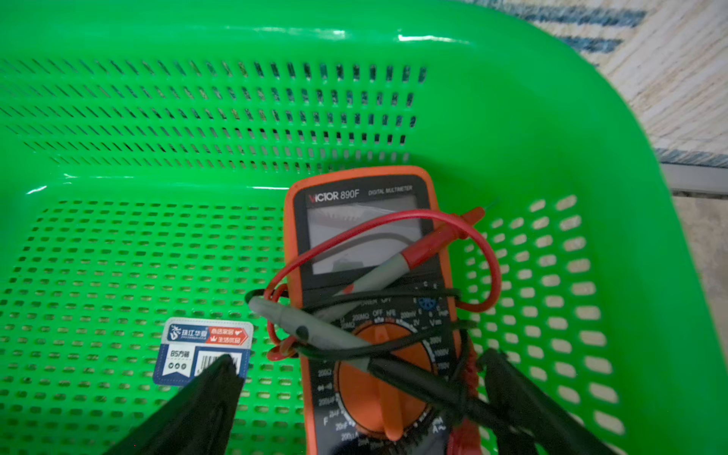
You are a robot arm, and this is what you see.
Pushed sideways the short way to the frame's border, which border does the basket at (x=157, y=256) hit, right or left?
Left.
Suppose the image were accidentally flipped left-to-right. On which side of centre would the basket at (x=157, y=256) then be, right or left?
Right.
